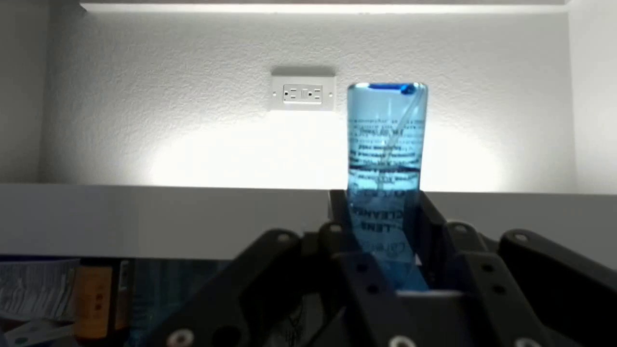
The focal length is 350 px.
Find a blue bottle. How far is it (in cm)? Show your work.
Pixel: (386, 130)
Edge pixels: (347, 186), (419, 186)
Size in pixels = 419 - 347 = 72 px
Physical size ~ 3.1 cm
Depth = focal length * physical size / size in pixels = 350 * 3.1 / 72 = 15.1 cm
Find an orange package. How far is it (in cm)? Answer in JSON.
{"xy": [93, 301], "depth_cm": 29.2}
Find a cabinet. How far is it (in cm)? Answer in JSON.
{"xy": [144, 221], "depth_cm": 28.2}
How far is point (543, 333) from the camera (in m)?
0.072
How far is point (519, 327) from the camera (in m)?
0.073
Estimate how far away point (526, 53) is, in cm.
60.3
